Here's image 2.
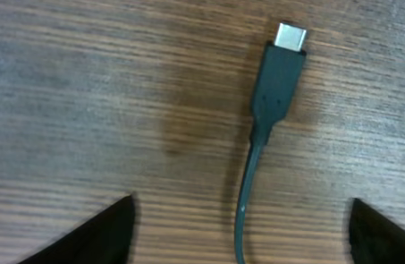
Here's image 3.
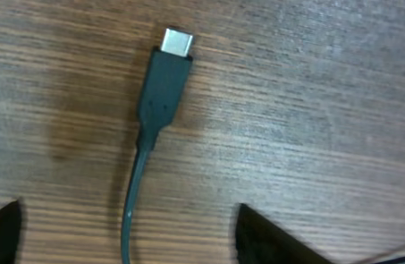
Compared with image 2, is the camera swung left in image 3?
no

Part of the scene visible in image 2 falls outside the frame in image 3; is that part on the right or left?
left

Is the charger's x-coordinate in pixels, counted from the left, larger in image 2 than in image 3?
yes

